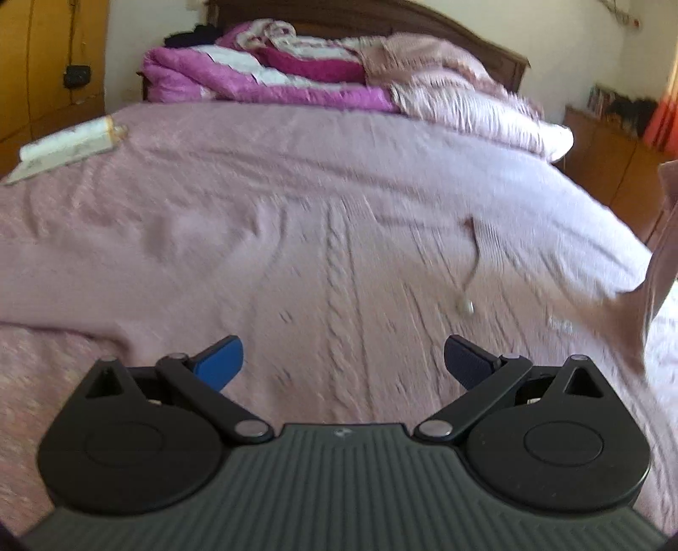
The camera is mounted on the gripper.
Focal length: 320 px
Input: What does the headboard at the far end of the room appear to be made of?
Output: Dark brown wood
Input: Estimate how far from the lens the bed @ 321,143 is. (in millimetres)
Output: ~581 mm.
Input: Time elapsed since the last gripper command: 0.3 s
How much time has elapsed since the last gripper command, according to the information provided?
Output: The time elapsed since the last gripper command is 0.3 s.
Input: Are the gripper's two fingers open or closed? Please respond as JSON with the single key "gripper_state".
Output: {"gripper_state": "open"}
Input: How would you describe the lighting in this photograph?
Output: Bright, soft indoor light
Input: Which has more distance from the camera: the spot at pixel 357,340 or the spot at pixel 496,91?
Output: The spot at pixel 496,91.
